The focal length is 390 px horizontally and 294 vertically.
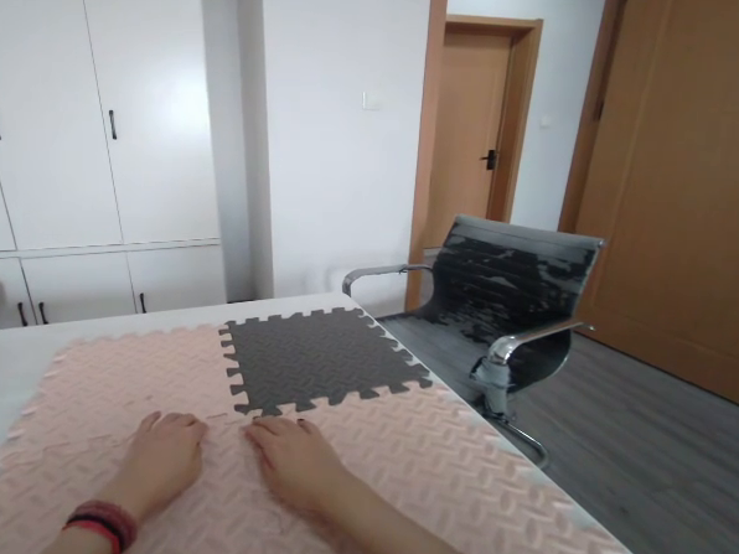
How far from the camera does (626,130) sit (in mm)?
1826

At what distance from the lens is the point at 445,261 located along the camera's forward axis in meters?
1.513

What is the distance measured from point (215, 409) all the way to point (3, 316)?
1.554 m

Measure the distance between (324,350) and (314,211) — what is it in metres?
0.865

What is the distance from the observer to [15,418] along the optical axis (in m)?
0.516

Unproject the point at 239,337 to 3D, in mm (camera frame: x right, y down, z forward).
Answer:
(-250, 156, 756)

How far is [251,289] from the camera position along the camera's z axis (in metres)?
2.234

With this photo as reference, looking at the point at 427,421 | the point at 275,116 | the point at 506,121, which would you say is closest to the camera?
the point at 427,421

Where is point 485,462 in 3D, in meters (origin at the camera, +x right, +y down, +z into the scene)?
(0.123, 0.272, 0.546)

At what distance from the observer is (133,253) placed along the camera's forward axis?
55.75 inches

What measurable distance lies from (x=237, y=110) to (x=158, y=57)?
692 mm

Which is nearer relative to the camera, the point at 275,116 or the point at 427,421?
the point at 427,421

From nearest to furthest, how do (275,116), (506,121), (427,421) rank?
(427,421) → (275,116) → (506,121)

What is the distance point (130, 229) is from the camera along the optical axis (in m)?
1.355

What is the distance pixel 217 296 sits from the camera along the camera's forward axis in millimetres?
1688

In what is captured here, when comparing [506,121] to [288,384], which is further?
[506,121]

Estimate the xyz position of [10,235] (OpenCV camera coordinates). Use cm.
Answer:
(-133.9, -17.6, 121.1)

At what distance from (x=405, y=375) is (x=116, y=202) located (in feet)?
4.179

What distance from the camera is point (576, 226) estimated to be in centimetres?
226.0

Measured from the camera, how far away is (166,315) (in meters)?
0.871

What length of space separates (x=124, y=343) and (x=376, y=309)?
1.268m

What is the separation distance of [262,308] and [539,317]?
0.843 meters
